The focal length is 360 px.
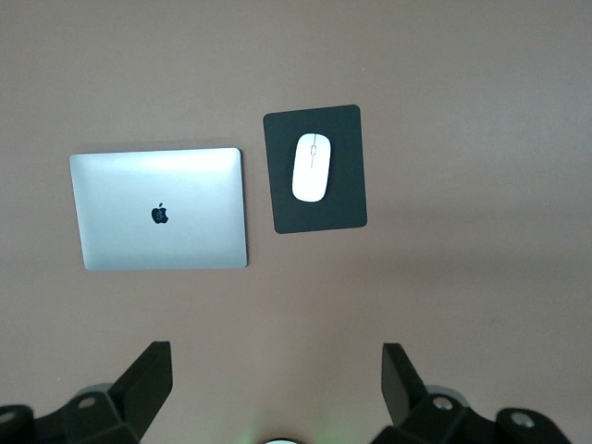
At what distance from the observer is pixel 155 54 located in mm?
597

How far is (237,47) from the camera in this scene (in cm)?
59.1

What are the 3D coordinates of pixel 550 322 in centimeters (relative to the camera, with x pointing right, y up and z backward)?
(46.3, -17.7, -65.2)

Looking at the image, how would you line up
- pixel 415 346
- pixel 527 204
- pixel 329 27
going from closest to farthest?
1. pixel 329 27
2. pixel 527 204
3. pixel 415 346

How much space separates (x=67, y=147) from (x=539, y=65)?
814 mm

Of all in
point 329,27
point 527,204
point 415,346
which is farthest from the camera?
point 415,346

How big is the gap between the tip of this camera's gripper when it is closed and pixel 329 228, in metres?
0.481

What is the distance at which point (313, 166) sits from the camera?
1.989 feet

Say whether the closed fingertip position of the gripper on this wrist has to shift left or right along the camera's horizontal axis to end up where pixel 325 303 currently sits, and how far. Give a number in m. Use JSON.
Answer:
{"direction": "right", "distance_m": 0.059}

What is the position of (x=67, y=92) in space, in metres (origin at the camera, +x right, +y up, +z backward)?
(-0.400, 0.231, -0.612)

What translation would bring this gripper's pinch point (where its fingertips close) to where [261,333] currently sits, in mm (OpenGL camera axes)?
(-61, -141, -512)

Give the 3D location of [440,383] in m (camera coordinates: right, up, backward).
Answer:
(0.271, -0.301, -0.681)

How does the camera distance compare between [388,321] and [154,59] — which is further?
[388,321]

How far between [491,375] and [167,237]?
656mm

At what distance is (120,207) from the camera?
636 mm

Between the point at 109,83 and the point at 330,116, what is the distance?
38.1cm

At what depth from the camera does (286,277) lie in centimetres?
65.6

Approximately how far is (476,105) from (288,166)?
0.331m

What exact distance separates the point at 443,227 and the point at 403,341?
8.91 inches

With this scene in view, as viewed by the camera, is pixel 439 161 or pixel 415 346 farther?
pixel 415 346

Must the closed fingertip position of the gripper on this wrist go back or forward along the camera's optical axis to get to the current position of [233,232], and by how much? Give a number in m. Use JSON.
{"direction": "forward", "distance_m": 0.471}

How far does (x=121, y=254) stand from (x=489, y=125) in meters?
0.684

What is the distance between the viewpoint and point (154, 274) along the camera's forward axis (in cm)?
66.3

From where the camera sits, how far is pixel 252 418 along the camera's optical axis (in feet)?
2.322

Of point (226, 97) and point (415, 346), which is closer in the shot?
point (226, 97)

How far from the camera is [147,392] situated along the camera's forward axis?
0.419 ft

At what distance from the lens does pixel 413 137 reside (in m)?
0.606
